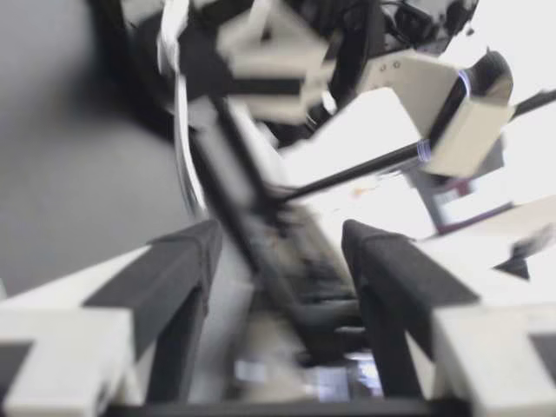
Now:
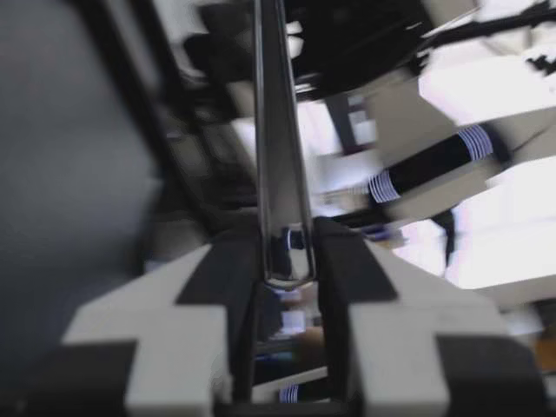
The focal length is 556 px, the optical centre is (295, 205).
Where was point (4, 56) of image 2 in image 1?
[125, 203]
